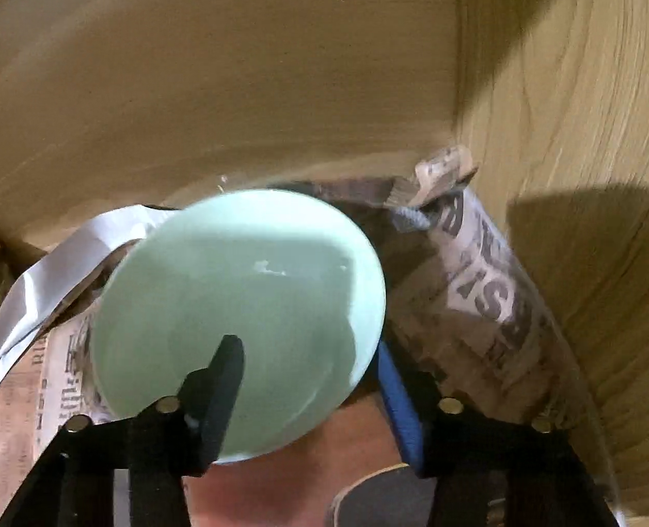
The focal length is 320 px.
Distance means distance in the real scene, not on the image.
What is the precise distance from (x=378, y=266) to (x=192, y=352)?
0.372 feet

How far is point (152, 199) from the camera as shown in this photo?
8.47 inches

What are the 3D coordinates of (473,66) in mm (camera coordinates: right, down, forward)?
(87, -113, 143)

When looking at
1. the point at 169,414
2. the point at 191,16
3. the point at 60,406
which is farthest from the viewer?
the point at 60,406

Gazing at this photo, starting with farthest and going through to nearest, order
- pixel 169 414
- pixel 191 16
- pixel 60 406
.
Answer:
pixel 60 406
pixel 191 16
pixel 169 414

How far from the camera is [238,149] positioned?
199 millimetres

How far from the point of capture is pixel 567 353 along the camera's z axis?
11.2 centimetres

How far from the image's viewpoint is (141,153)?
185 mm

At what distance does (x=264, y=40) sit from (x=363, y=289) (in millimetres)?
147

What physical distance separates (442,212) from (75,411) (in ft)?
0.979

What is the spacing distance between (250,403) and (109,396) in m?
0.070

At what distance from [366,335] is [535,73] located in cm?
13.7

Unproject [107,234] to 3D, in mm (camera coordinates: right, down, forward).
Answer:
(-182, -25, 222)

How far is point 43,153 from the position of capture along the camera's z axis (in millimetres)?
160

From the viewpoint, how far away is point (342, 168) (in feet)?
0.716

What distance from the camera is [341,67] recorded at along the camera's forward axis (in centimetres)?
16.4

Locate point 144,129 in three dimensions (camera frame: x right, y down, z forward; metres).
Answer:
(-0.118, -0.090, 0.173)

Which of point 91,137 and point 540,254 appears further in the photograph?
point 91,137

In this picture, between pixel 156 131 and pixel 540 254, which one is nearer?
pixel 540 254

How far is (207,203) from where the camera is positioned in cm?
17.7

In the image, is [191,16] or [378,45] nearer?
[191,16]

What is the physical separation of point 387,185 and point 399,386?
158 mm

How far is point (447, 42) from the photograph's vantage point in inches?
5.94
